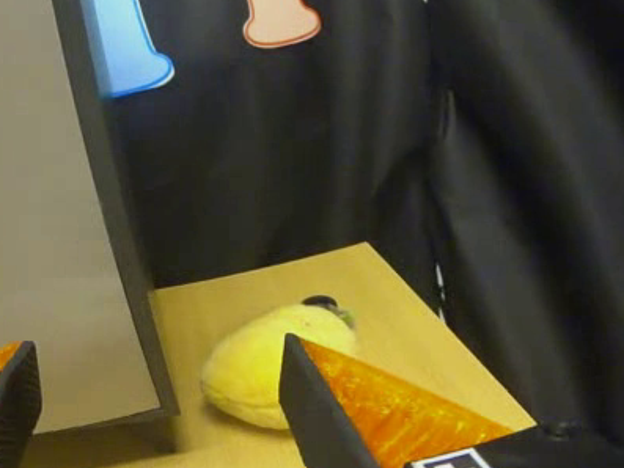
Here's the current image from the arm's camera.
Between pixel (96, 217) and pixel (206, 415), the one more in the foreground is pixel (96, 217).
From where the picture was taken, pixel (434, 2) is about 81.0 centimetres away.
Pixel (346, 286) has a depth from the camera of 83.6 centimetres.
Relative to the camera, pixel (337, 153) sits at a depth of 94.3 centimetres.
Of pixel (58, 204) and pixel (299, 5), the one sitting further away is pixel (299, 5).
